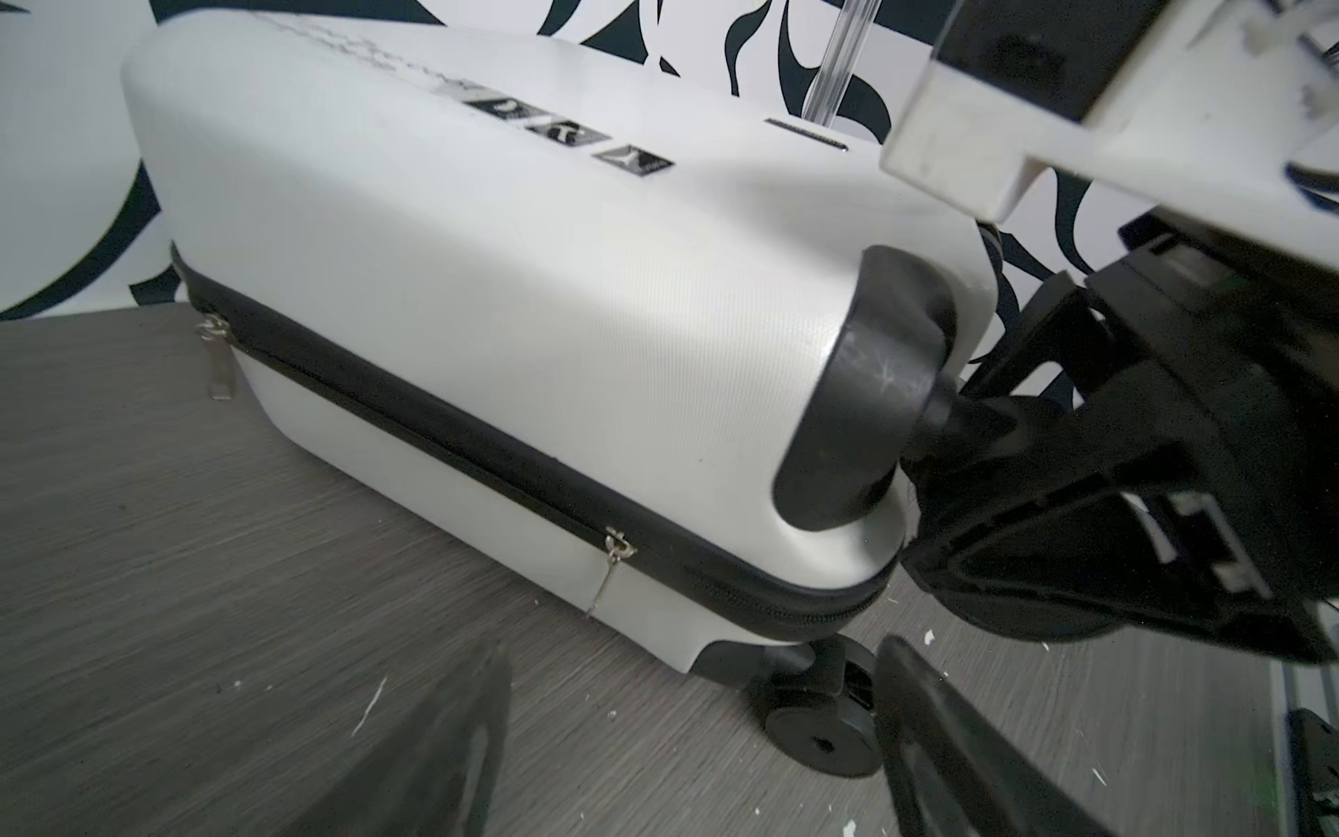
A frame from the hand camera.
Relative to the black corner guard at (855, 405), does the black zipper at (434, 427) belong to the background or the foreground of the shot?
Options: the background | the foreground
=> the background
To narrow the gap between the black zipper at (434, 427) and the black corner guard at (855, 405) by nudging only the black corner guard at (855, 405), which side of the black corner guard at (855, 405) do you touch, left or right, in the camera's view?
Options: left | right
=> right
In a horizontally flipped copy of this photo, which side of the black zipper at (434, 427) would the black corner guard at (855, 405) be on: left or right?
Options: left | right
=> left
